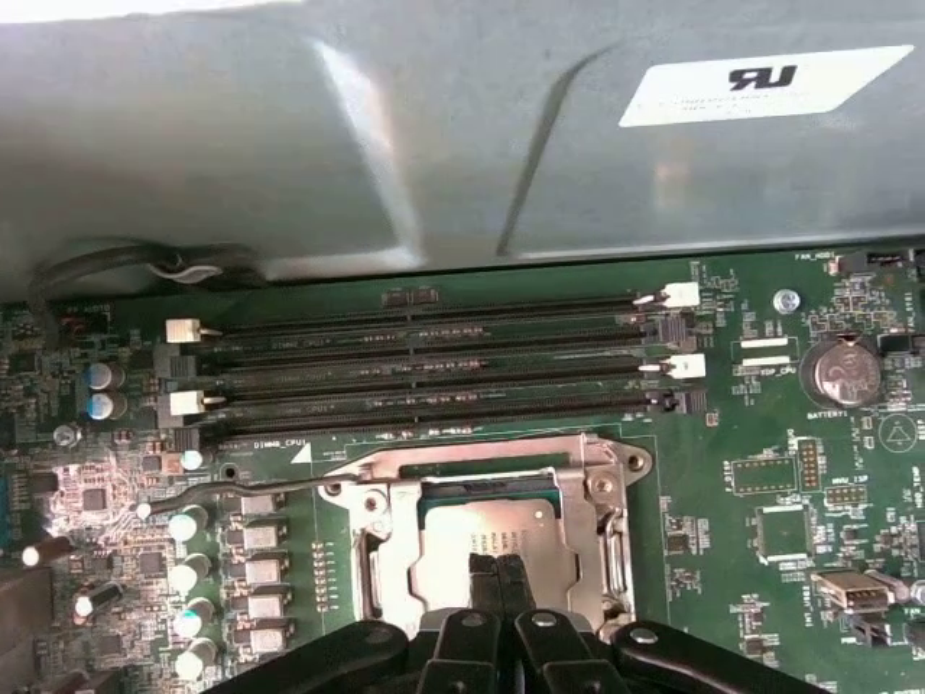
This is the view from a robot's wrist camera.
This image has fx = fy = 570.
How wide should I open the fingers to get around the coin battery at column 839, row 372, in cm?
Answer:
Somewhere near 2.1 centimeters.
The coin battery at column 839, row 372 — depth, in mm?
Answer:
Approximately 174 millimeters.
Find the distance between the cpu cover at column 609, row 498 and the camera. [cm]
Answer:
The camera is 17.1 centimeters from the cpu cover at column 609, row 498.
